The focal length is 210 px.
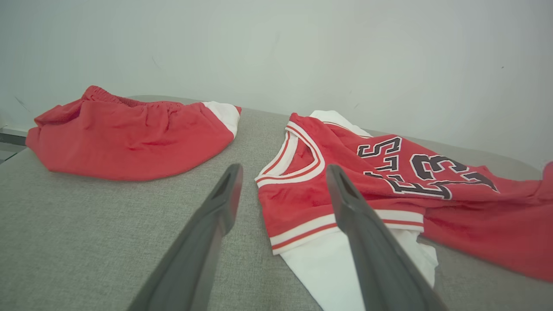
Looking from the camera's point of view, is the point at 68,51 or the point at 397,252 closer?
the point at 397,252

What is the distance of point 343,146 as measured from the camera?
29.6cm

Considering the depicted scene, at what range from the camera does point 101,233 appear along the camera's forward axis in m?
0.176

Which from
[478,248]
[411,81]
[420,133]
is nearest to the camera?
[478,248]

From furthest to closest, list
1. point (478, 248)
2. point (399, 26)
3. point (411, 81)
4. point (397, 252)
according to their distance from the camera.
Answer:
1. point (411, 81)
2. point (399, 26)
3. point (478, 248)
4. point (397, 252)

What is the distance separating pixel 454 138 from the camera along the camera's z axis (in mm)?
687

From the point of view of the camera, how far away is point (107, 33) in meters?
0.524

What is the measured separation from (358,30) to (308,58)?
14.3 cm

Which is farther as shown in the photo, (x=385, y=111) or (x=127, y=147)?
(x=385, y=111)

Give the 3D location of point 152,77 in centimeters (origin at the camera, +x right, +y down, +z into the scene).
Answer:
(-35.7, -24.8, 58.7)

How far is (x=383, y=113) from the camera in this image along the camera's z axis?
642 millimetres

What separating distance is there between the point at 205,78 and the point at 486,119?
89.1cm

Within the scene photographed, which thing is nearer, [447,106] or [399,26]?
[399,26]

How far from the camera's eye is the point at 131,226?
18.5cm

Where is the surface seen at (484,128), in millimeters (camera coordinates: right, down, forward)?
(690, -121, 666)

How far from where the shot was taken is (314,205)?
0.220 metres

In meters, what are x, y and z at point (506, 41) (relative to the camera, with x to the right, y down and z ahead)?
(0.628, -0.340, 0.530)

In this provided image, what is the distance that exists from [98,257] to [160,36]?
0.576 metres

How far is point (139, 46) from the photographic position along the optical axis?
0.543 m

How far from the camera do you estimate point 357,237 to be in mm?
72

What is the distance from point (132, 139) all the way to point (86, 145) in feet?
0.152

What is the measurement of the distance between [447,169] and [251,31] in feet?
1.717

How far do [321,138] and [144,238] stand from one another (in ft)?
0.811
